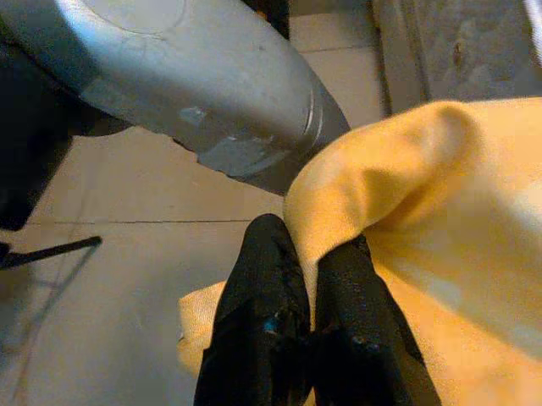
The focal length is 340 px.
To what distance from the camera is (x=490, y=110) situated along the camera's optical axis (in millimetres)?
74

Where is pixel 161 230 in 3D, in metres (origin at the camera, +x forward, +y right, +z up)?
(0.852, -0.268, -0.077)

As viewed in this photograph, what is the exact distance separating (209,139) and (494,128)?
0.147 m

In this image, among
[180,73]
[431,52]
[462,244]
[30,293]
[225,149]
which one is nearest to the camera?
[462,244]

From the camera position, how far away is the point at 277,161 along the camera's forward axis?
0.745ft

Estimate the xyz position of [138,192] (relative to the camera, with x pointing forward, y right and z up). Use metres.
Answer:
(0.910, -0.346, 0.018)

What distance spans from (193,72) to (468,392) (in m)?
0.152

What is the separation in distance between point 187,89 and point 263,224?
10.5 cm

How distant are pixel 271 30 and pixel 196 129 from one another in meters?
0.072

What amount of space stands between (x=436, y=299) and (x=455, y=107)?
0.052 meters

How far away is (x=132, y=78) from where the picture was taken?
0.147m

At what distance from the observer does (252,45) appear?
17.9 centimetres

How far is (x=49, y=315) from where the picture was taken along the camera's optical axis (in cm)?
82.8

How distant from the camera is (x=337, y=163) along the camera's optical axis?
0.072m

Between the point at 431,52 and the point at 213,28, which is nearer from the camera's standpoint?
the point at 213,28

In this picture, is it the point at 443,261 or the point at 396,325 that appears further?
the point at 443,261

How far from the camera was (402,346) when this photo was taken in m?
0.059

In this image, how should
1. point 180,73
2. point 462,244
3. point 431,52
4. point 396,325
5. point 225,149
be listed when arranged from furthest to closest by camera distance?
point 431,52 > point 225,149 > point 180,73 > point 462,244 > point 396,325

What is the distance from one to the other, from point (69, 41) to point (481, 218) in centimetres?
15.5

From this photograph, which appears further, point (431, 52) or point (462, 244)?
point (431, 52)

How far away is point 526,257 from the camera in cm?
8.2

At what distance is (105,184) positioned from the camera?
0.945m

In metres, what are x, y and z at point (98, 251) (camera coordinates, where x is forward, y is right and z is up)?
(0.859, -0.426, -0.131)
